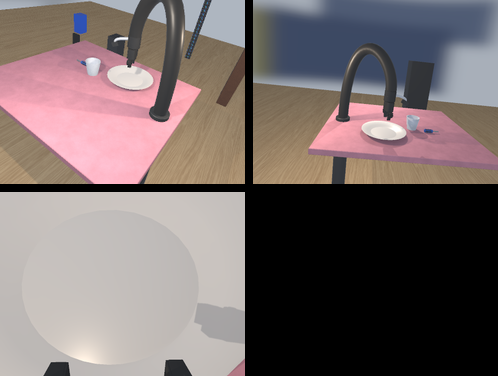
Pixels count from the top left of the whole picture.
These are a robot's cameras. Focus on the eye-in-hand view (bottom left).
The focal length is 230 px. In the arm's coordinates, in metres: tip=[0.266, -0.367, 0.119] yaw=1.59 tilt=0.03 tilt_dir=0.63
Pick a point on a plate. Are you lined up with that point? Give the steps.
Plate: at (114, 280)
Where the gripper would land: (114, 291)
Error right in the image ≈ 0.000 m
Error up in the image ≈ 0.010 m
Image right, in the arm's axes = (cos(yaw), sin(yaw)) = (cos(1.59), sin(1.59)) = (-0.019, 1.000)
Image up, in the arm's axes = (-sin(yaw), cos(yaw)) = (-1.000, -0.019)
Move = error right · image right + error up · image up = 0.000 · (-0.019, 1.000) + 0.010 · (-1.000, -0.019) = (-0.010, 0.000) m
Target = tip + move = (0.266, -0.367) + (-0.010, 0.000) = (0.256, -0.367) m
Distance to move = √((-0.010)² + 0.000²) = 0.010 m
Lined up (within 0.02 m)? 0.010 < 0.02, so yes
